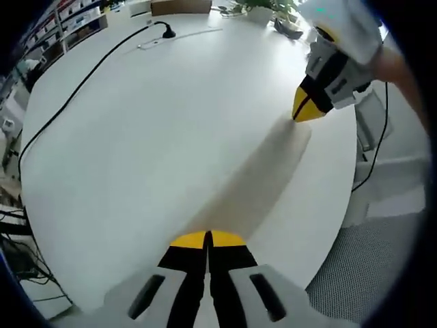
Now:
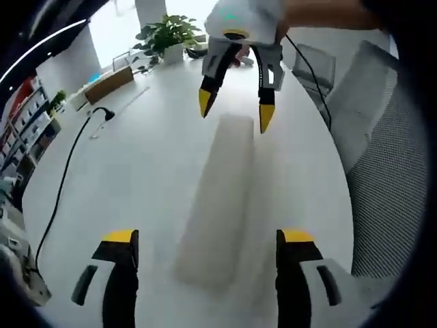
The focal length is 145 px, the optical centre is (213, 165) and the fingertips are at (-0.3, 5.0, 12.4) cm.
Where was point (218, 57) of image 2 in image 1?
[322, 61]
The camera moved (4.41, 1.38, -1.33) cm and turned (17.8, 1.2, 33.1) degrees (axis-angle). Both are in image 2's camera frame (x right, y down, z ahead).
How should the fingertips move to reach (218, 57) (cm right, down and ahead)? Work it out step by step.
Same point in image 1: (322, 61)
Lens distortion: too large to triangulate
Depth by eye ≈ 15.6 cm
Right of the camera ≈ 0.8 cm
Down from the camera ≈ -14.6 cm
Offset = (right, down, depth) − fingertips = (0.8, -14.6, 15.6) − (-0.3, 5.0, 12.4) = (1.1, -19.6, 3.2) cm
Between the fingers? no
